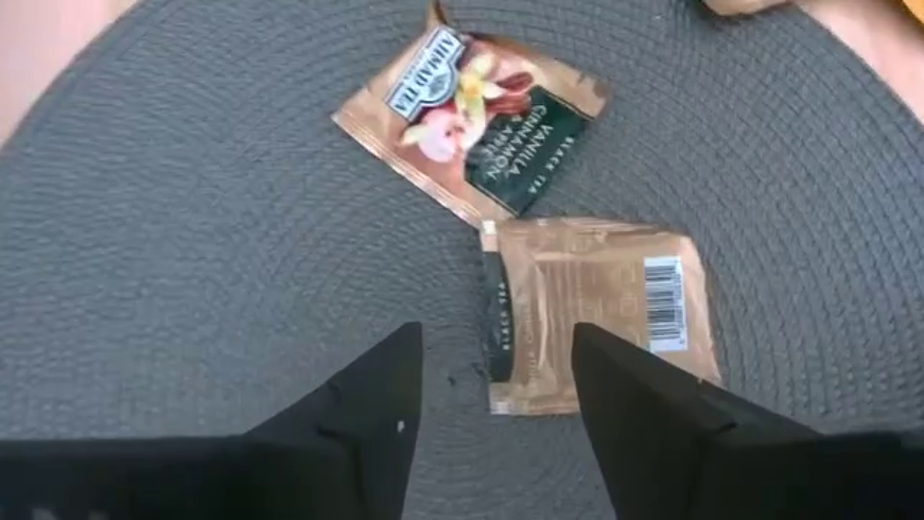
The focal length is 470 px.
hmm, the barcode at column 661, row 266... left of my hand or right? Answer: Right.
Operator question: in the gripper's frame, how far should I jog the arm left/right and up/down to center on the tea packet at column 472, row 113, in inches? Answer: Left: 0.2 inches, up: 1.8 inches.
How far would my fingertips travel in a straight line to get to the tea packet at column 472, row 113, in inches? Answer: About 3.6 inches.
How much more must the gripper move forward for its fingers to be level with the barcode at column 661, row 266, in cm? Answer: About 4.5 centimetres.
